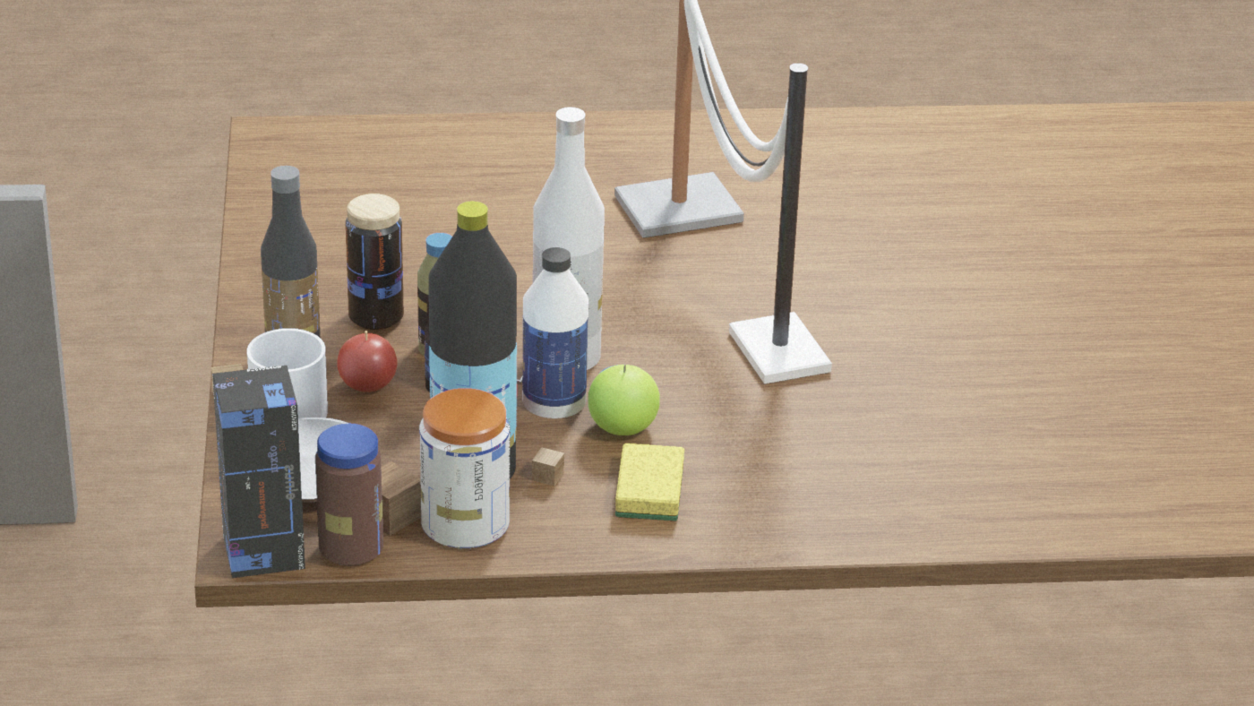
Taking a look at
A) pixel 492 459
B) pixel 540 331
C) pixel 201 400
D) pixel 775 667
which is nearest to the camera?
pixel 492 459

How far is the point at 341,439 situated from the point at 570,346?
328mm

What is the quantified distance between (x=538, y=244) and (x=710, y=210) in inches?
15.61

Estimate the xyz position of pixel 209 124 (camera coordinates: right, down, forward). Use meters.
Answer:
(-0.796, -0.436, 5.330)

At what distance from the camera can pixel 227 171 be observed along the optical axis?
3.41m

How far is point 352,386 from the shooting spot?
3.00 metres

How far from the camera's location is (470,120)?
11.579 feet

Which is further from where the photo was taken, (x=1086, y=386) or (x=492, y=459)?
(x=1086, y=386)

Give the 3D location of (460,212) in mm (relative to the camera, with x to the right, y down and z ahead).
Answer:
(-162, -137, 2732)

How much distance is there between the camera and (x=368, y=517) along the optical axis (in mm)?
2734

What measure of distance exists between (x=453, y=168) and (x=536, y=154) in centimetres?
10.9

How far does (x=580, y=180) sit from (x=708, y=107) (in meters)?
0.28

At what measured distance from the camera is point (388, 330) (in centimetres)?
312.2

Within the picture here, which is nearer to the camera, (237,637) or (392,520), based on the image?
(392,520)

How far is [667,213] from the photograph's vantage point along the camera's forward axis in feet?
10.89

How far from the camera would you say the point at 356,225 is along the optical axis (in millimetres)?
3048

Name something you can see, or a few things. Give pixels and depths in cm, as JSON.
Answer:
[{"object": "jar", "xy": [374, 262], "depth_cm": 306.6}]

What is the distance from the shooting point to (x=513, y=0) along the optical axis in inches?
228.43
